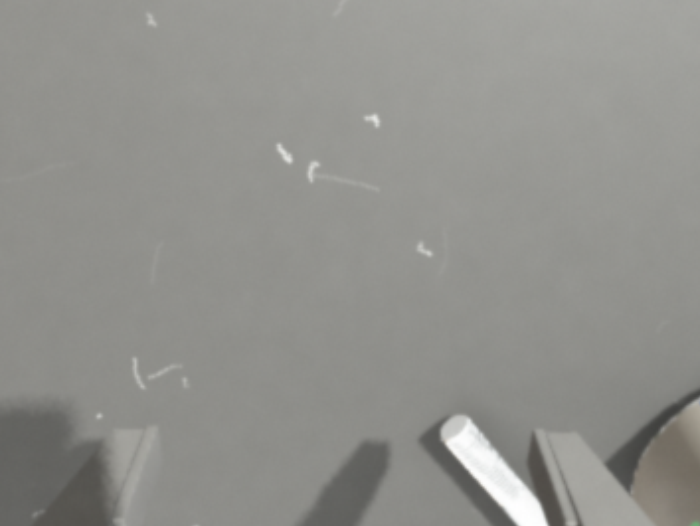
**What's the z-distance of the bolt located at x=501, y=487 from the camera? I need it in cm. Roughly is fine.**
about 16 centimetres

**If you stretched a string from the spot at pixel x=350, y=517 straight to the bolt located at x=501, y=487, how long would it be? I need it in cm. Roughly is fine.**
about 4 centimetres

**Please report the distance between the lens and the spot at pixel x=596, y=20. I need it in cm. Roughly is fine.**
about 12 centimetres

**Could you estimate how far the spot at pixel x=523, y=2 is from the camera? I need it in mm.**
about 123 millimetres

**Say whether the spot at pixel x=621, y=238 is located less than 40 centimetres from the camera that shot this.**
yep

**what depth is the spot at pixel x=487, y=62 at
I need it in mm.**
about 128 millimetres

